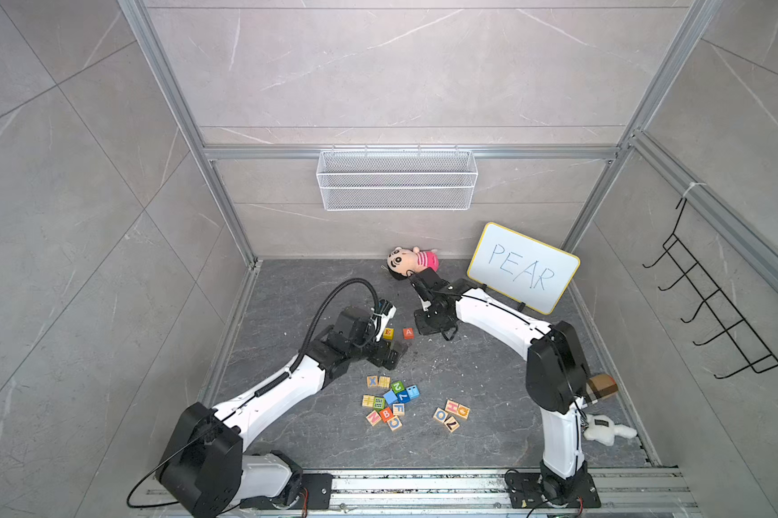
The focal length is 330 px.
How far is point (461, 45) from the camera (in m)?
0.75
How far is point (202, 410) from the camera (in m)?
0.45
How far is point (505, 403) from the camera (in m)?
0.89
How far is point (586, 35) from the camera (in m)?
0.75
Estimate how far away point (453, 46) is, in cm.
75.2
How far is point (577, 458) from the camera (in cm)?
62.1
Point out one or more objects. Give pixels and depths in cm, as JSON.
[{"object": "wooden N block", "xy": [374, 417], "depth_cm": 84.9}, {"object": "aluminium rail", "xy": [621, 489], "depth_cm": 76.8}, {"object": "wooden 7 block", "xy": [451, 424], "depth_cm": 83.7}, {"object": "white wire mesh basket", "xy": [345, 186], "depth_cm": 95.5}, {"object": "black wire hook rack", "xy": [737, 332], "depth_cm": 65.7}]
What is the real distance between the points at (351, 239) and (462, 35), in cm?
68.9
